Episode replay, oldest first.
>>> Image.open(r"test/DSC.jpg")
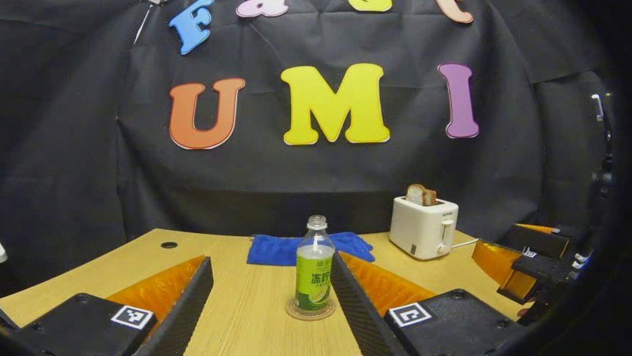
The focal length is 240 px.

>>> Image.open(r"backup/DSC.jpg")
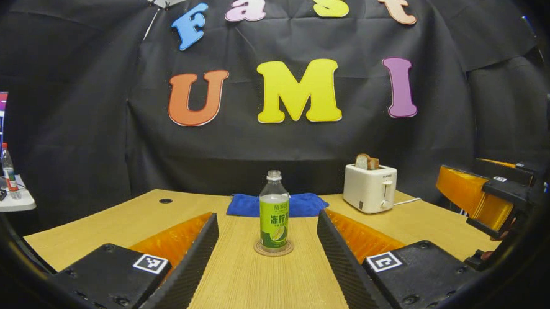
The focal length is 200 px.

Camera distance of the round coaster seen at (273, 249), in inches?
14.8 inches

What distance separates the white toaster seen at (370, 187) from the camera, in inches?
20.6 inches

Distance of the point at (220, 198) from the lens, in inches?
29.1 inches

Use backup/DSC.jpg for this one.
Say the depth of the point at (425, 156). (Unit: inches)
26.7 inches

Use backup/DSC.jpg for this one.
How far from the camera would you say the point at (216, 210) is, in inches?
24.0 inches

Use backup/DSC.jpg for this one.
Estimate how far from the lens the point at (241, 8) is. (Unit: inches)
30.5 inches

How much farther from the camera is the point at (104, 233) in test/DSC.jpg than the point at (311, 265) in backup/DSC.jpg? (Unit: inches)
10.1 inches

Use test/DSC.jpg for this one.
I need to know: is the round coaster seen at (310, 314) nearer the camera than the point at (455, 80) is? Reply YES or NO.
YES

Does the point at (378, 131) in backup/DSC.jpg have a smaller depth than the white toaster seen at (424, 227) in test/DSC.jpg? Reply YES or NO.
NO

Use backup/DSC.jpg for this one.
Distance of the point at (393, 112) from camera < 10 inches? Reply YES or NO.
NO

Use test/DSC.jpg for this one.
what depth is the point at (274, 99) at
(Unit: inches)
27.9 inches

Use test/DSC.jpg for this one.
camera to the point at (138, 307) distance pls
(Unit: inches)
2.7 inches

